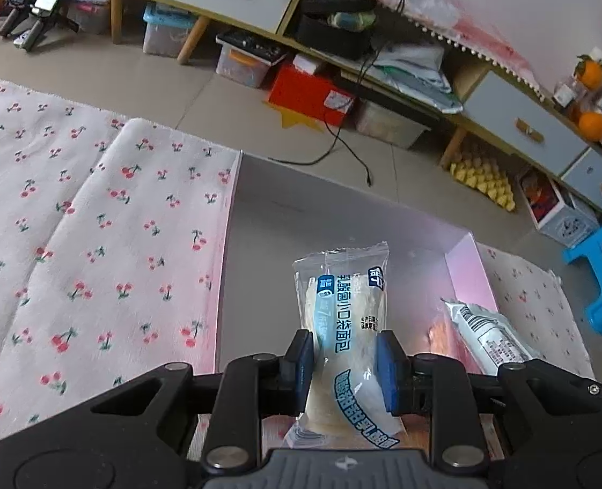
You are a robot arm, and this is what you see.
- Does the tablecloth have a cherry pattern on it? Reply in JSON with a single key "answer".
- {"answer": "yes"}
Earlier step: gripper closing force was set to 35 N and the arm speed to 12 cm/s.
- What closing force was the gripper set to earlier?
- The gripper's closing force was set to 35 N.
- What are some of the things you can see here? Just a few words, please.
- Gripper, packaged food, open box, patterned cloth, drawers, cable
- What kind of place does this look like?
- It looks like an indoor room with a cloth-covered table and a cluttered set of drawers and shelves behind it.
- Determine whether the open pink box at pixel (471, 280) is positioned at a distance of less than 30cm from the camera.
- No
